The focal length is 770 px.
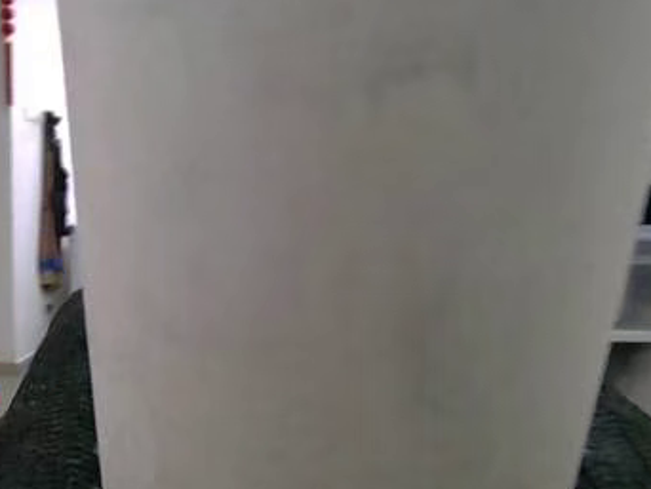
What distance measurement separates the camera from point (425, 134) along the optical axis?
5.2 centimetres

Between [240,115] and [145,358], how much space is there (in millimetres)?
19

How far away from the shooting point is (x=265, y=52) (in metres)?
0.050

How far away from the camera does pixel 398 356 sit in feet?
0.187

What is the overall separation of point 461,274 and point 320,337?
0.036 ft

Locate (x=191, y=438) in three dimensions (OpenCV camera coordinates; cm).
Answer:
(-1.0, 1.4, 5.4)

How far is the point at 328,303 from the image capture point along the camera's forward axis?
5.5cm

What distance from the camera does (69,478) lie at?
0.057 metres

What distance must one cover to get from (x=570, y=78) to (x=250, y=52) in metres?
0.021

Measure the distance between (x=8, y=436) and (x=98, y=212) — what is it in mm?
21

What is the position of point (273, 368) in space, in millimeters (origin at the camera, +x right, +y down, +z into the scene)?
(-4, 9, 56)

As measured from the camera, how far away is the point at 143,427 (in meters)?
0.054

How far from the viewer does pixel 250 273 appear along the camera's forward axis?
5.5cm

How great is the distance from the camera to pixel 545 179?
0.056 m

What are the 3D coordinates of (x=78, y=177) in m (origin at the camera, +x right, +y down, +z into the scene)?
(-0.019, -0.005, 0.058)

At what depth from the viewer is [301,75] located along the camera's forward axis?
5.1cm
